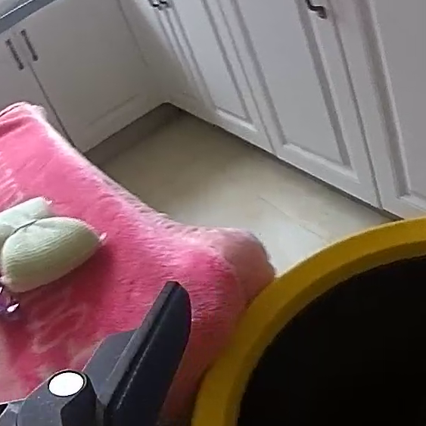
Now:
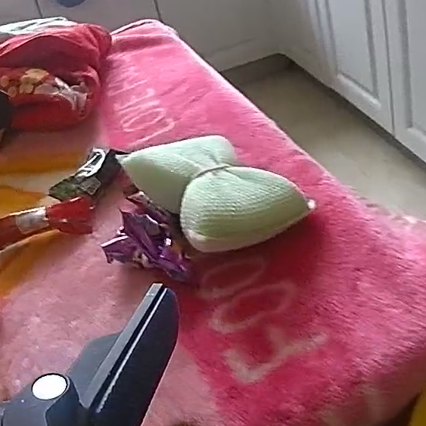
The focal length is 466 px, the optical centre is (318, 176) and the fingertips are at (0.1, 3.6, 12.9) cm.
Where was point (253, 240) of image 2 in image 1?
[56, 275]
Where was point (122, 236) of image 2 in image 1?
out of view
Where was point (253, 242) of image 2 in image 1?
[56, 277]
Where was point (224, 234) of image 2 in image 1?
[24, 275]
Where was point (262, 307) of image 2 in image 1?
[66, 327]
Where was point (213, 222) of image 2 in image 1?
[14, 267]
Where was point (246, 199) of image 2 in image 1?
[41, 243]
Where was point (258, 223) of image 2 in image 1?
[50, 261]
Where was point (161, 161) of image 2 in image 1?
out of view
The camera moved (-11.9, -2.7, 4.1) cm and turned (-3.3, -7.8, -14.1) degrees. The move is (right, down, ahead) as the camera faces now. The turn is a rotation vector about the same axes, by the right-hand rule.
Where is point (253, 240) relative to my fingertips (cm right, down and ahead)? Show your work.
Match in image 1: (56, 275)
Lens distortion: too large to triangulate
Depth ≈ 26.7 cm
Right of the camera = (x - centre x) · depth / focal length = (253 - 318) · 26.7 / 466 = -3.7 cm
Down from the camera = (y - centre y) · depth / focal length = (240 - 176) · 26.7 / 466 = 3.7 cm
From the fingertips = (right, down, depth) - fingertips = (-3.7, 3.7, 26.7) - (0.1, 3.6, 12.9) = (-3.8, 0.1, 13.8) cm
Between the fingers? no
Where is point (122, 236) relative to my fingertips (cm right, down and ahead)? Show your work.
Match in image 1: out of view, so can't triangulate
Depth ≈ 28.6 cm
Right of the camera ≈ -13.0 cm
Down from the camera ≈ 3.9 cm
From the fingertips = (right, down, depth) - fingertips = (-13.0, 3.9, 28.6) - (0.1, 3.6, 12.9) = (-13.1, 0.3, 15.7) cm
Between the fingers? no
